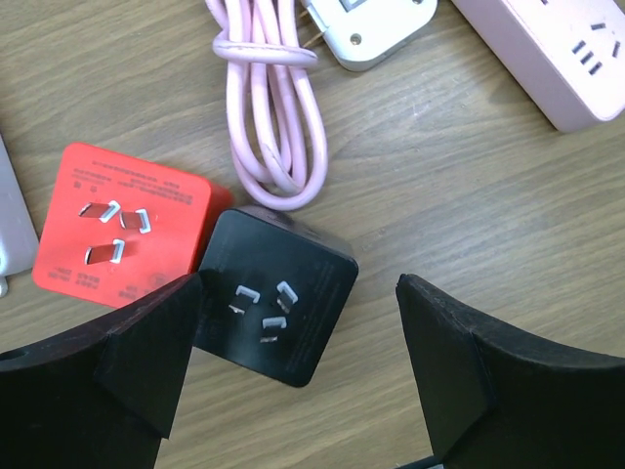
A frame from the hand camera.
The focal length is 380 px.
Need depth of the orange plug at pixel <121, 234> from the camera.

It's 14.3 cm away.

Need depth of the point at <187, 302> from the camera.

It's 13.5 cm away.

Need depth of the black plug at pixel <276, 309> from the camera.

It's 14.5 cm away.

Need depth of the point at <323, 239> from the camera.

It's 16.5 cm away.

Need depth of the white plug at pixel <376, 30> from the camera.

It's 18.4 cm away.

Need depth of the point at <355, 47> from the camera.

It's 18.5 cm away.

